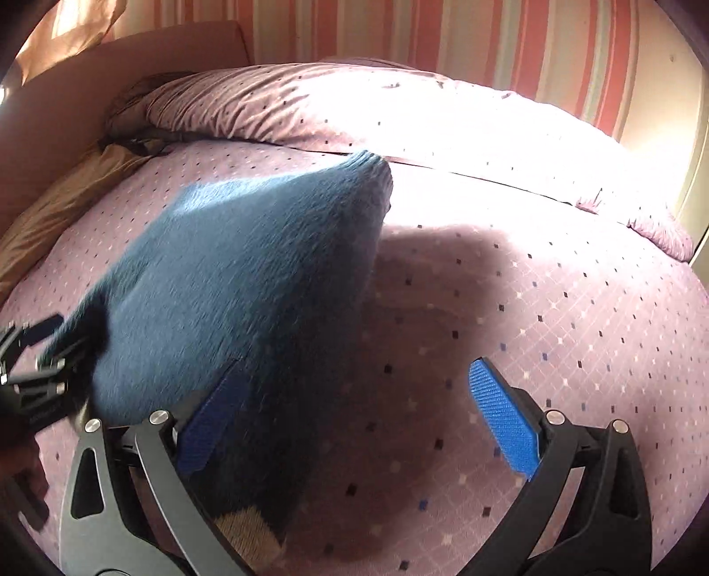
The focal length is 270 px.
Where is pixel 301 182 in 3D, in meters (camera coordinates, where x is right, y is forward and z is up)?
(-0.043, 0.210, 0.082)

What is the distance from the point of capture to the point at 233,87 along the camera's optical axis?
1.618 feet

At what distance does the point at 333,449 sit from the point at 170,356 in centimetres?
12.5

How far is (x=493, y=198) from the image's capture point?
41.6 centimetres

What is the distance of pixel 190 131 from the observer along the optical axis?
0.57m

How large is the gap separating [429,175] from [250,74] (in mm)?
524

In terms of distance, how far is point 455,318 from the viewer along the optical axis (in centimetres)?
24.8

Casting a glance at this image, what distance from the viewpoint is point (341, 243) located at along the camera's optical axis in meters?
0.18

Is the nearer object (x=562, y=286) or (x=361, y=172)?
(x=361, y=172)

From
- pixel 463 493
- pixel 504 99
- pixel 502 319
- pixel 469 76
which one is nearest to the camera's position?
pixel 463 493

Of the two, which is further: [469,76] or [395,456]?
[469,76]

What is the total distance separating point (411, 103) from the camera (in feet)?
1.49

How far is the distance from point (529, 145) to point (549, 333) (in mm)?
407

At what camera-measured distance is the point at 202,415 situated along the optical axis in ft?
0.23

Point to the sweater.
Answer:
[230, 283]

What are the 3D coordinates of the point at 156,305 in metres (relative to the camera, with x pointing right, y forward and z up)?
(-0.131, 0.146, -0.014)

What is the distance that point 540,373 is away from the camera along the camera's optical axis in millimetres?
206

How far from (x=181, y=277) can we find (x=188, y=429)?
12.8 cm
